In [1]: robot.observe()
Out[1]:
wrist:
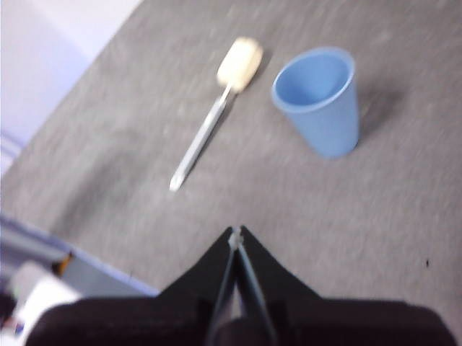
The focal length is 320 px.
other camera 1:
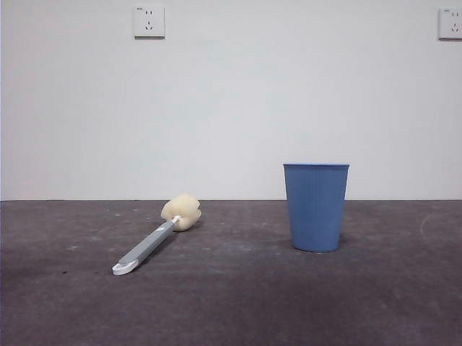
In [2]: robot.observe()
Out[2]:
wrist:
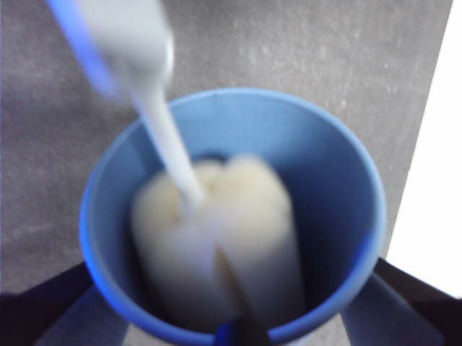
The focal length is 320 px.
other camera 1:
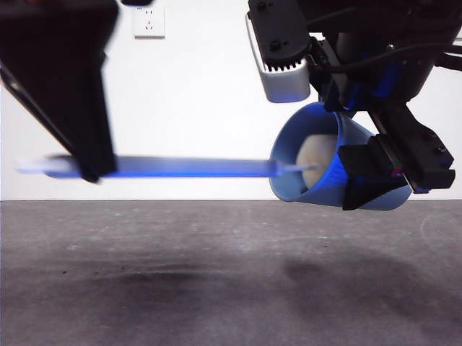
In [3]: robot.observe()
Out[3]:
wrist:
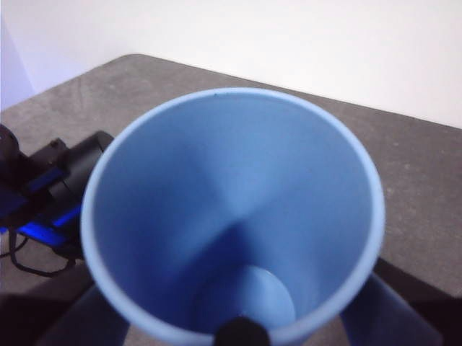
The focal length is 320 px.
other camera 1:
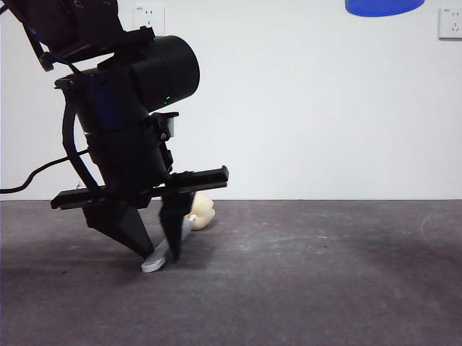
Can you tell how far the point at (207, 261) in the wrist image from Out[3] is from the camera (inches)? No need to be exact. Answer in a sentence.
Seen from the camera, the point at (207, 261) in the wrist image from Out[3] lies at a depth of 6 inches.
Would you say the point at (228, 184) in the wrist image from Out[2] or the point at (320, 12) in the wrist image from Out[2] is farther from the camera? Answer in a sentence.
Checking the point at (228, 184) in the wrist image from Out[2] against the point at (320, 12) in the wrist image from Out[2], the farther from the camera turns out to be the point at (320, 12) in the wrist image from Out[2].
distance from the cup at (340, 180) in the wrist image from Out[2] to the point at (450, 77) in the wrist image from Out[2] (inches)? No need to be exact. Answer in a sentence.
Measured in 3D, the distance from the cup at (340, 180) in the wrist image from Out[2] to the point at (450, 77) in the wrist image from Out[2] is 26 inches.
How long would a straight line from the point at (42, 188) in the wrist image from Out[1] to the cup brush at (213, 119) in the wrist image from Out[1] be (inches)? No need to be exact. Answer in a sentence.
Between the point at (42, 188) in the wrist image from Out[1] and the cup brush at (213, 119) in the wrist image from Out[1], the distance is 16 inches.
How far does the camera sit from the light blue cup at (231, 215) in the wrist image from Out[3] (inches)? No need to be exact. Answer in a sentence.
The light blue cup at (231, 215) in the wrist image from Out[3] has a depth from the camera of 6 inches.
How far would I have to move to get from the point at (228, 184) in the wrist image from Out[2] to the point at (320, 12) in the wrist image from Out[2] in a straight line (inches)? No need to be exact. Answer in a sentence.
The 3D distance between the point at (228, 184) in the wrist image from Out[2] and the point at (320, 12) in the wrist image from Out[2] comes to 10 inches.
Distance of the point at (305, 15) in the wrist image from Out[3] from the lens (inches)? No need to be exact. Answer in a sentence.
Along the camera's viewing axis, the point at (305, 15) in the wrist image from Out[3] is 29 inches out.
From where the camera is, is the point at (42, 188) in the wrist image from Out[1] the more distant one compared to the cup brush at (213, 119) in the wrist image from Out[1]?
Yes
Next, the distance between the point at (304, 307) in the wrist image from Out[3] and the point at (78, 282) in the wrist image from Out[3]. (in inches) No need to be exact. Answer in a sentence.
The direct distance between the point at (304, 307) in the wrist image from Out[3] and the point at (78, 282) in the wrist image from Out[3] works out to 3 inches.
